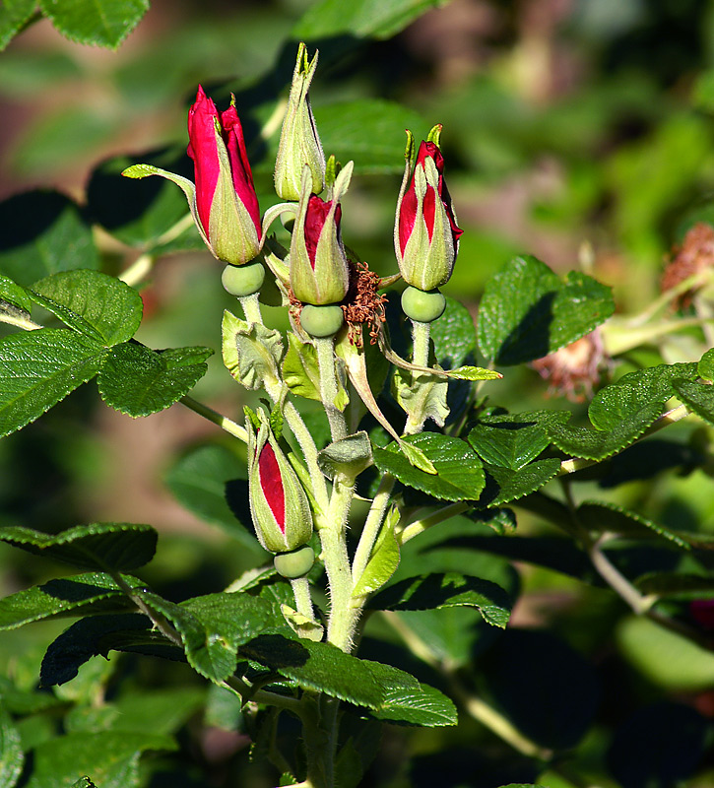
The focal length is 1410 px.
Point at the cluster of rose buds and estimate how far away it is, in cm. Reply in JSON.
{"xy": [305, 257], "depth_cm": 26.8}
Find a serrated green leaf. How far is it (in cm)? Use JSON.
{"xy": [446, 596], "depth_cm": 31.7}
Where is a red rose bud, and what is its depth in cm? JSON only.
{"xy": [224, 182], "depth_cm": 27.4}
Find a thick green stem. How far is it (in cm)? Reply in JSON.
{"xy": [338, 566], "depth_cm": 29.9}
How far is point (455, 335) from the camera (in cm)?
35.9
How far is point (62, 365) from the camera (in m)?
0.29
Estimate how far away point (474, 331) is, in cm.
35.8
